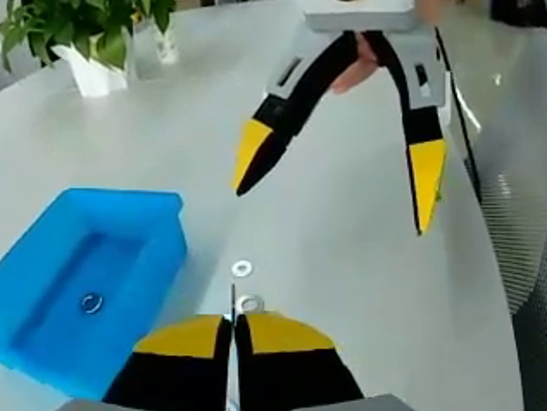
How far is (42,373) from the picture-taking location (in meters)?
0.151

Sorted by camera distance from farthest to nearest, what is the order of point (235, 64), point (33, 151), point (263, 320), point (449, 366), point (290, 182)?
point (235, 64), point (33, 151), point (290, 182), point (449, 366), point (263, 320)

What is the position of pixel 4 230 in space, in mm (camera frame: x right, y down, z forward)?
(-298, 40, 329)

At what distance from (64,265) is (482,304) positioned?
1.086 ft

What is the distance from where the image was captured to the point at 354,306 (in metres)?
0.239

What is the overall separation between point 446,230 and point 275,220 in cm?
14.7

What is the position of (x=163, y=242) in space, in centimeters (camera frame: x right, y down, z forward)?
(-7.7, 2.8, 25.0)

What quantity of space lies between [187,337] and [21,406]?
19.1cm

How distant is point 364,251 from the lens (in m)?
0.277

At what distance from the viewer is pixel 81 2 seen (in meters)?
0.484

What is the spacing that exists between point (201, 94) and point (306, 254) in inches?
15.88

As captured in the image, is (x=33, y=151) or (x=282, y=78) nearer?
(x=282, y=78)

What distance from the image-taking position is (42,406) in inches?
7.02

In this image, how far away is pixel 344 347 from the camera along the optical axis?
21.4 cm

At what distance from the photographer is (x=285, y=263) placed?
277 mm

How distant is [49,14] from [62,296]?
1.706ft

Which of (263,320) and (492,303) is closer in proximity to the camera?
(263,320)

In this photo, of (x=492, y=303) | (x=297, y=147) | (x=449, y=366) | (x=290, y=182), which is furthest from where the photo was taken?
(x=297, y=147)

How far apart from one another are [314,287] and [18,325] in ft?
0.753

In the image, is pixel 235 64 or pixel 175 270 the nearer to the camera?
pixel 175 270

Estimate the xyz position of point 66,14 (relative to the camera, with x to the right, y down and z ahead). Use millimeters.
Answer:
(-355, -322, 491)

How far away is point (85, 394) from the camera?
0.161 metres

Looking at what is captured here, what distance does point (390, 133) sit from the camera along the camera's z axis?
1.349ft
